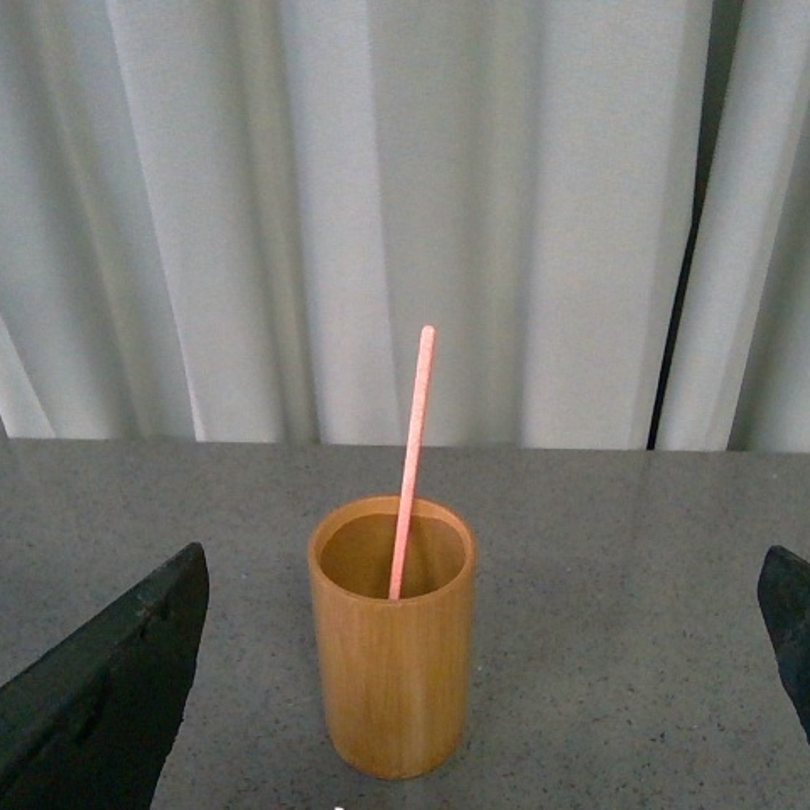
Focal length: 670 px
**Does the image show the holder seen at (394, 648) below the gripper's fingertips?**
Yes.

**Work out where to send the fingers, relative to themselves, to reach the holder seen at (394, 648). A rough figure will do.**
Head 19 mm left, 176 mm down and 135 mm forward.

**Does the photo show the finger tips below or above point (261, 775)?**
In the photo, the finger tips are above point (261, 775).

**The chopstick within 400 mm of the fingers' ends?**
Yes.

